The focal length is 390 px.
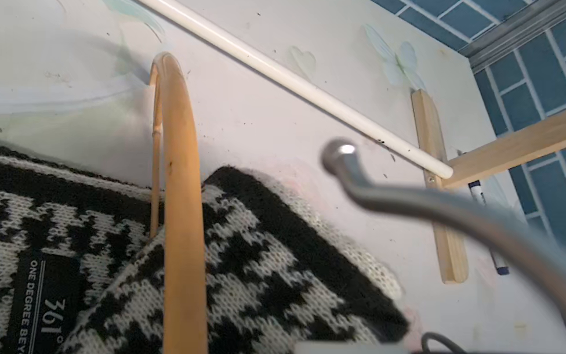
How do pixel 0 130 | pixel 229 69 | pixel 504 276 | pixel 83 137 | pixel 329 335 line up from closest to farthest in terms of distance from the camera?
pixel 329 335 → pixel 0 130 → pixel 83 137 → pixel 229 69 → pixel 504 276

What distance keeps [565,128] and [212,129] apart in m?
0.312

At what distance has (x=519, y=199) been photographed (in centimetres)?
67.6

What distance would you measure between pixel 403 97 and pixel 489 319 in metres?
0.243

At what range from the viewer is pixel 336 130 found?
1.308 ft

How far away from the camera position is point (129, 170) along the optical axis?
0.751 ft

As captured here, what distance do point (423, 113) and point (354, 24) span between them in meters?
0.128

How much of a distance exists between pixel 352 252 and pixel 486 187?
0.490 m

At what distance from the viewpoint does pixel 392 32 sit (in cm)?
57.7

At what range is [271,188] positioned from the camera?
153 millimetres

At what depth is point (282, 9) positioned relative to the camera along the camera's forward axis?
16.54 inches

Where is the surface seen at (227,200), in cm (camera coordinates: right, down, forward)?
(-2.3, 0.9, 15.0)

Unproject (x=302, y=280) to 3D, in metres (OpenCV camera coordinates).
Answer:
(0.005, 0.033, 0.135)

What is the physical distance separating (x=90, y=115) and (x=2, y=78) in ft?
0.173

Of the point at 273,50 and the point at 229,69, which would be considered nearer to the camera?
the point at 229,69

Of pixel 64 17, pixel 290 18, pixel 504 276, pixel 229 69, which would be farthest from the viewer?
pixel 504 276

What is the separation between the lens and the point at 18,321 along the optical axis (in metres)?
0.149

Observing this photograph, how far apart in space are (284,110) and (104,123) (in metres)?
0.171

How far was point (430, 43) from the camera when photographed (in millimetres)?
646

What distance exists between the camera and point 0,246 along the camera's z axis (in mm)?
153

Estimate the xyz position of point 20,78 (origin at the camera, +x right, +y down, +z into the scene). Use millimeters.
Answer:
(-153, -54, 201)

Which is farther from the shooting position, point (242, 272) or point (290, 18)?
point (290, 18)

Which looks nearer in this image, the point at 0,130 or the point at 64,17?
the point at 0,130
